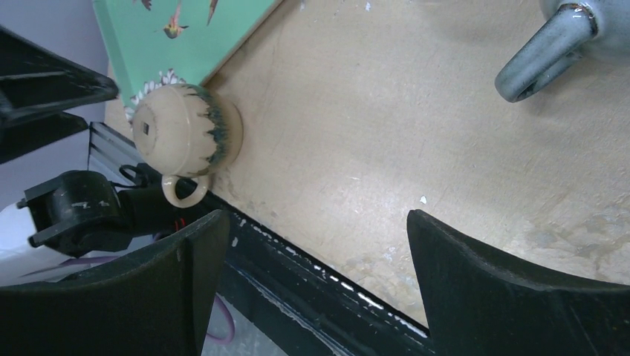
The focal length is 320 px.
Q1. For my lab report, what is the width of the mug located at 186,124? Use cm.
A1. 10.6 centimetres

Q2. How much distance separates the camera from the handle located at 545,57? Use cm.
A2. 14.6 centimetres

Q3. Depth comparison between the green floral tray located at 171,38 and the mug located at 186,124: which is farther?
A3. The green floral tray

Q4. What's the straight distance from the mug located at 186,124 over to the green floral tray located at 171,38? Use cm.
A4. 19.1 centimetres

